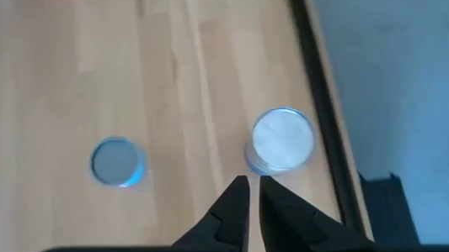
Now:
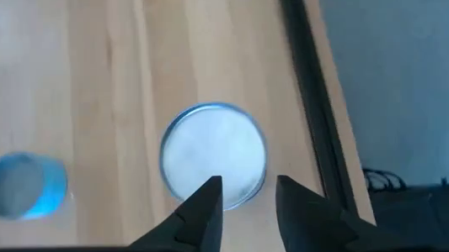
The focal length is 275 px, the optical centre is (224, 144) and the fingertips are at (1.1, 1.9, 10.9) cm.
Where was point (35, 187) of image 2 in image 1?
[129, 163]
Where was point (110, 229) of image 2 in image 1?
[183, 199]
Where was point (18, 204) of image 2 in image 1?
[117, 175]
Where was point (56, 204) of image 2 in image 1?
[140, 177]
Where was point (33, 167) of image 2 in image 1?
[127, 147]
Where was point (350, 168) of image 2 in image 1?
[349, 162]
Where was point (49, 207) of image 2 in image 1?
[136, 179]
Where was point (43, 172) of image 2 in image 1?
[135, 152]
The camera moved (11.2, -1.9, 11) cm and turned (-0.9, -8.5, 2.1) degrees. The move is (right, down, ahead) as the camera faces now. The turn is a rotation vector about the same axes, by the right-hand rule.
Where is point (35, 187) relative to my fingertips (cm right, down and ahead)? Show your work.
Same point in image 1: (129, 163)
Lens distortion: small
With the camera's turn undone = (129, 163) rotated by (0.9, 8.5, -2.1) degrees = (173, 161)
Shift in x = 173 - 35 = 138 px
Pixels from centre = 173 - 224 = -51 px
Depth = (focal length * move right - pixels from centre * move ahead) / shift = (275 * 11.2 - (-51) * 11) / 138 = (3080 - (-561)) / 138 = 3641 / 138 = 26.4 cm
Right of the camera ~ -18.4 cm
Down from the camera ~ 4.2 cm
From the fingertips = (right, down, depth) - fingertips = (-18.4, 4.2, 26.4) - (1.1, 1.9, 10.9) = (-19.5, 2.3, 15.5) cm
Between the fingers? no
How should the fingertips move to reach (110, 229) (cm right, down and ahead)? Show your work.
Same point in image 1: (183, 199)
Lens distortion: small
With the camera's turn undone = (183, 199) rotated by (0.9, 8.5, -2.1) degrees = (226, 195)
Shift in x = 226 - 110 = 116 px
Pixels from centre = 226 - 224 = 2 px
Depth = (focal length * move right - pixels from centre * move ahead) / shift = (275 * 11.2 - 2 * 11) / 116 = (3080 - 22) / 116 = 3058 / 116 = 26.4 cm
Right of the camera ~ -11.0 cm
Down from the camera ~ 8.3 cm
From the fingertips = (right, down, depth) - fingertips = (-11.0, 8.3, 26.4) - (1.1, 1.9, 10.9) = (-12.1, 6.4, 15.5) cm
Between the fingers? no
